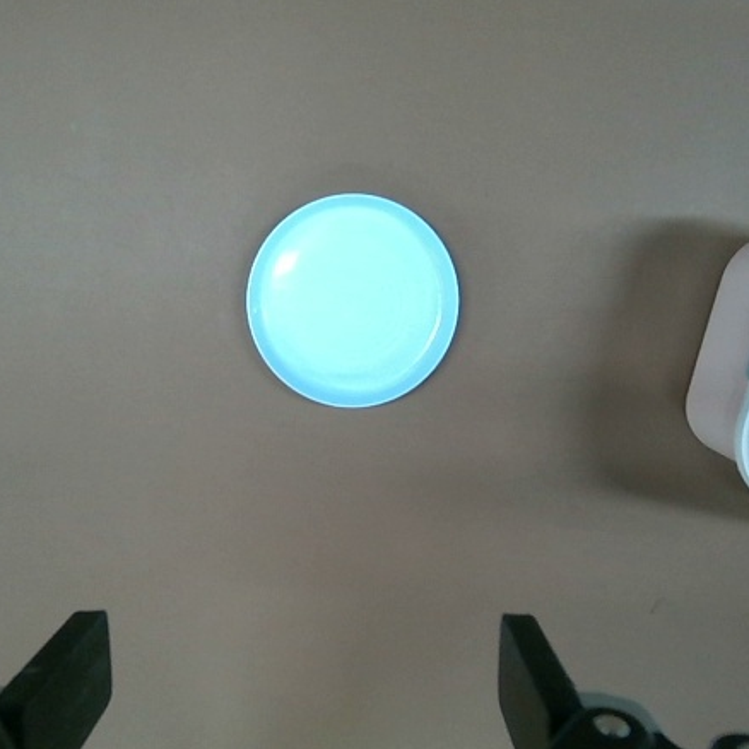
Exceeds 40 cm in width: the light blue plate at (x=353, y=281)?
No
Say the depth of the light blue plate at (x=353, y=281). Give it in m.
Approximately 0.589 m
